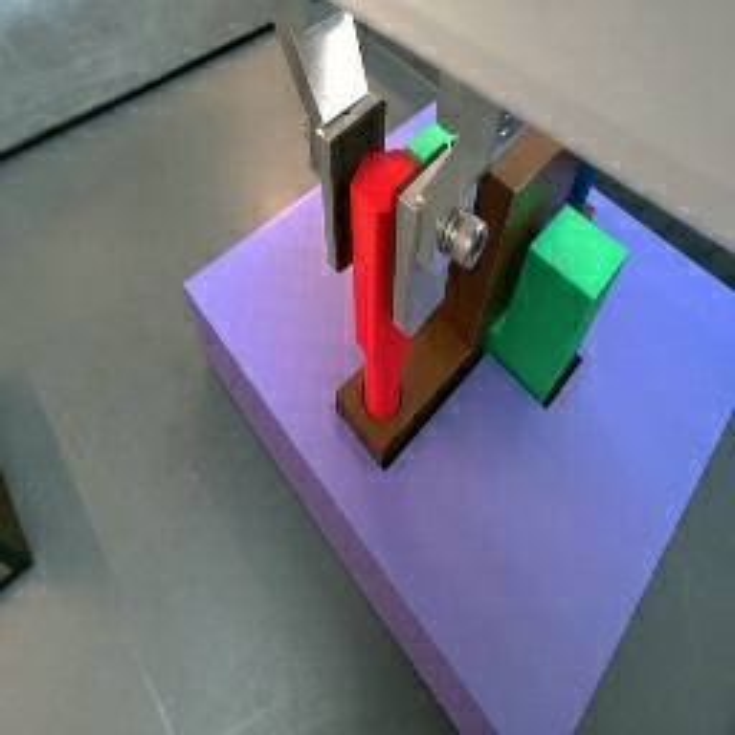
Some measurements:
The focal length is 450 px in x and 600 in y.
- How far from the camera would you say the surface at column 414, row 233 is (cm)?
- It's roughly 12.0cm from the lens.
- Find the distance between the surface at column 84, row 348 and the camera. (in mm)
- 285mm from the camera.
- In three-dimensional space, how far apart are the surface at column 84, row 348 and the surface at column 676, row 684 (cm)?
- Around 35.8cm.
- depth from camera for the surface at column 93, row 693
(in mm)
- Roughly 203mm.
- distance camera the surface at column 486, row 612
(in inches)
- It's roughly 6.8in from the lens.
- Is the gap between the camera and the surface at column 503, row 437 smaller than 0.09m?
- No.
